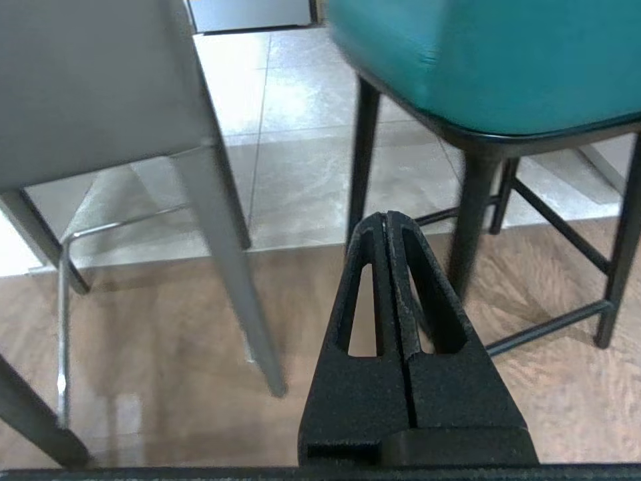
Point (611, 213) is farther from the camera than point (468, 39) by 72.4 centimeters.
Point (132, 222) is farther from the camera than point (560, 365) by 32.4 centimeters.
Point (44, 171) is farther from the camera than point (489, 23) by 9.5 centimeters.
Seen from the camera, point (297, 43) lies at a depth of 213.1 centimeters.
